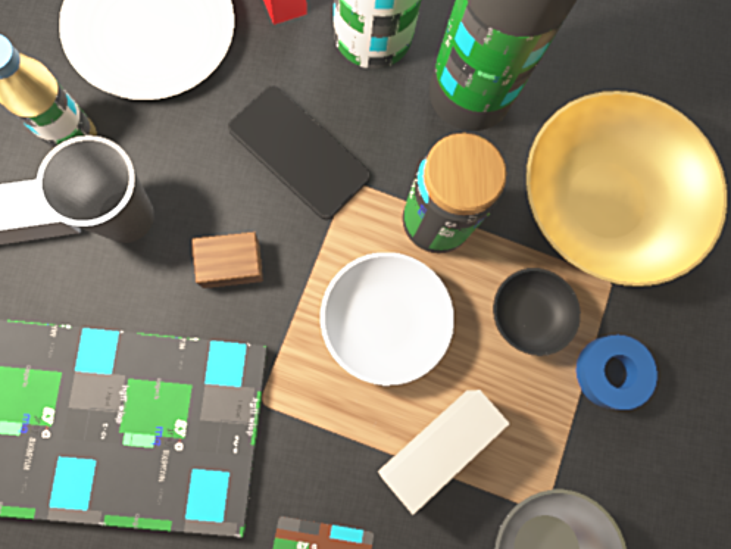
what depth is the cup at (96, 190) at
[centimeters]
52.8 centimeters.

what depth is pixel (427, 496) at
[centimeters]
It's 46.3 centimeters away.

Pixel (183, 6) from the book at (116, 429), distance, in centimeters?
Around 42.9 centimeters.

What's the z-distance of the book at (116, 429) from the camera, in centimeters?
I'd say 49.3 centimeters.

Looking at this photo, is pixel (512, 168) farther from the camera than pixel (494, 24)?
yes

